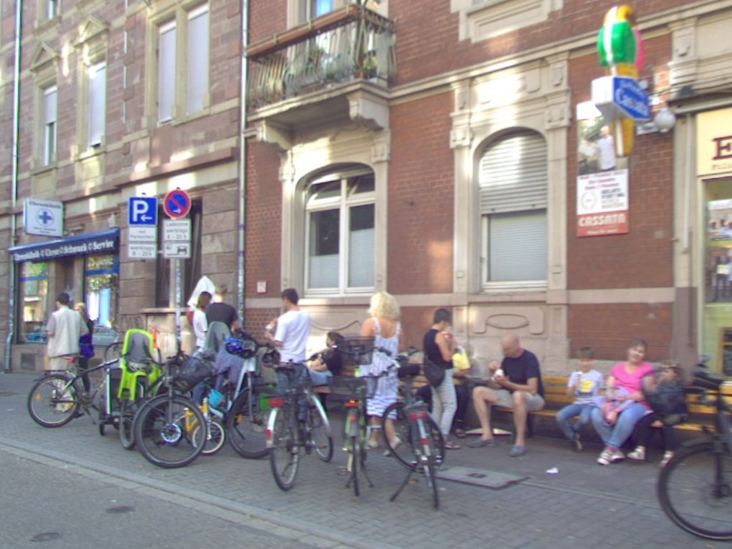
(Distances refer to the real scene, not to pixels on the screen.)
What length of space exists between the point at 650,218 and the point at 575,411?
2.15 meters

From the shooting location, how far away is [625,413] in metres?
6.72

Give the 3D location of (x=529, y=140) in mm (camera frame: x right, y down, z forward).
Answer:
(2047, -1613, 8909)

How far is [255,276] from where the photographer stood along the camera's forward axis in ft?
40.1

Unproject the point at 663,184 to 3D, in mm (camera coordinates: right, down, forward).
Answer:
(3141, -921, 7468)

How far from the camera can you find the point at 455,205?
30.8 ft

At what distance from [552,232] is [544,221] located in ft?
1.69

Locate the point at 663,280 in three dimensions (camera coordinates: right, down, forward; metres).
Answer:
(3.12, 0.06, 7.38)

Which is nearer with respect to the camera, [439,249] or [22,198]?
[439,249]

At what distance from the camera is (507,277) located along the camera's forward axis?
9.14 m

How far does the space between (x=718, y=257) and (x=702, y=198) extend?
2.00ft

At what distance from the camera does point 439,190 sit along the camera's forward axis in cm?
952

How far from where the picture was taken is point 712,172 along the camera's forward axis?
7.08m

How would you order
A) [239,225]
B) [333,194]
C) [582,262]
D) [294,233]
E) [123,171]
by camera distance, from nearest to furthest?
[582,262], [294,233], [239,225], [333,194], [123,171]

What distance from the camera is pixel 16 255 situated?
18.9 meters

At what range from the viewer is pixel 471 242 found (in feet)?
30.0

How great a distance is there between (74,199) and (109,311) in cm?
262

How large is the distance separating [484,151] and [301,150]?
3422 mm

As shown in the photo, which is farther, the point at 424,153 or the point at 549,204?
the point at 424,153

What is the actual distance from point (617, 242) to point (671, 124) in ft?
4.29

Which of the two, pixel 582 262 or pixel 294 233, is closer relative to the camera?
pixel 582 262

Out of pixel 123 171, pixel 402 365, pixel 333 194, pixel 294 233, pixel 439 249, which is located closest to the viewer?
pixel 402 365

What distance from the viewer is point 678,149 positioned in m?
7.35
